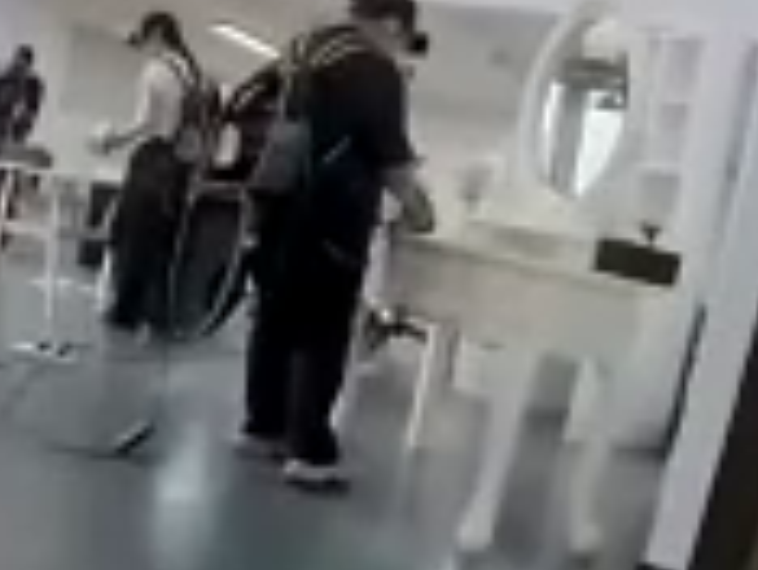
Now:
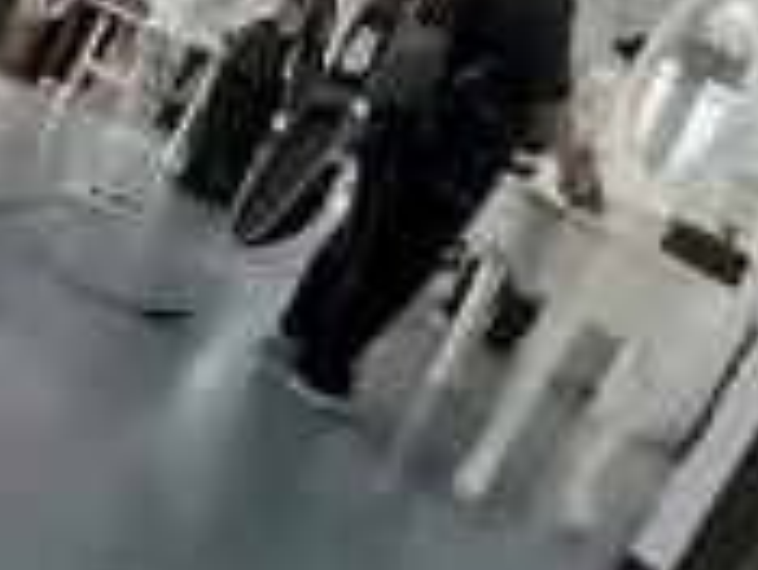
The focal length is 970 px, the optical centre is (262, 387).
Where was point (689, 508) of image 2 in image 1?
[688, 504]
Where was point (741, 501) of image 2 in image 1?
[735, 484]
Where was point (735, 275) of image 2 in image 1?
[668, 273]
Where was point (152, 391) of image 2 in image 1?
[136, 521]
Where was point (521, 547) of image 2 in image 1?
out of view
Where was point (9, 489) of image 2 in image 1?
out of view
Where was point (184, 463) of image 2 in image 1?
out of view
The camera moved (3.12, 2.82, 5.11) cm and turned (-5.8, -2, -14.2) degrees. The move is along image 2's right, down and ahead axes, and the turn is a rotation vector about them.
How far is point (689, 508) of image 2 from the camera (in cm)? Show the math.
Match in image 1: (688, 504)
Lens distortion: too large to triangulate
Estimated depth ≈ 226.0 cm
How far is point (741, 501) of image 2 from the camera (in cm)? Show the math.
Match in image 1: (735, 484)
Lens distortion: too large to triangulate
Estimated depth ≈ 213.4 cm
